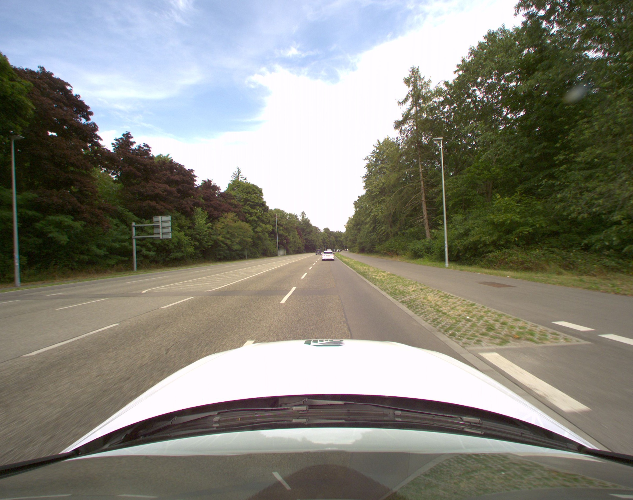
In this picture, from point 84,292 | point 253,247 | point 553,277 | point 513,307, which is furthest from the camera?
point 253,247

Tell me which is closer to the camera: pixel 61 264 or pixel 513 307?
pixel 513 307

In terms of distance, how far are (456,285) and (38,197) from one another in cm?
2455

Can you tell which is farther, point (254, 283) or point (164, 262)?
point (164, 262)

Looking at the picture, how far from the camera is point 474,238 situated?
43.7ft

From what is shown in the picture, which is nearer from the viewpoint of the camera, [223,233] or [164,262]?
[164,262]

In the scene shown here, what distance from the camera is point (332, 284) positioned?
35.3ft

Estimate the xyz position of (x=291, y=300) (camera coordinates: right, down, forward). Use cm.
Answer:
(-77, 152, 731)

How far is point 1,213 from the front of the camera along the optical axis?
14264 mm

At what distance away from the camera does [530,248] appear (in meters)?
12.2

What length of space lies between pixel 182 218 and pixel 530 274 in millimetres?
35672

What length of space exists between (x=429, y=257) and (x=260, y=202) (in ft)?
141

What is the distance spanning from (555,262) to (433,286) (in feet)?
19.6

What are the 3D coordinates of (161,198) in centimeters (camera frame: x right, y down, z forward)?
(-1859, -616, 2906)

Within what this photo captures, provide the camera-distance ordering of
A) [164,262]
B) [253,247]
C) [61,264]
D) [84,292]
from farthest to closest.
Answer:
[253,247] > [164,262] > [61,264] > [84,292]

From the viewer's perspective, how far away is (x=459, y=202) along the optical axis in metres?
24.4

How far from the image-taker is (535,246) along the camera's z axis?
1213 cm

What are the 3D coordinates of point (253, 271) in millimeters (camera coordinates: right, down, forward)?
(-4721, 1605, 17858)

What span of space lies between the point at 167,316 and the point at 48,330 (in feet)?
6.69

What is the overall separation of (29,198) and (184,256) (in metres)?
17.6

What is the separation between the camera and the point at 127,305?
7224mm

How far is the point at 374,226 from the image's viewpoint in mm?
40717

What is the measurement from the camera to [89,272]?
20200 millimetres
